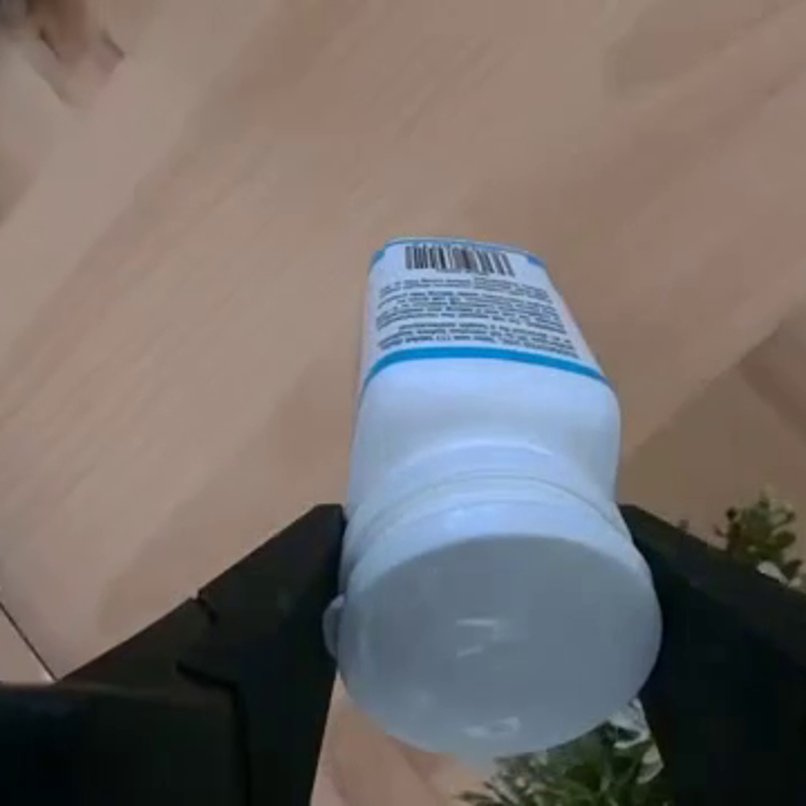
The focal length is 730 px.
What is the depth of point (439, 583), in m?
0.080
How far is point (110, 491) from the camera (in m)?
0.245
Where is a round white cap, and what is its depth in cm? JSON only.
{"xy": [498, 619], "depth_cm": 8.2}
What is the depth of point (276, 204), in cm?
22.2
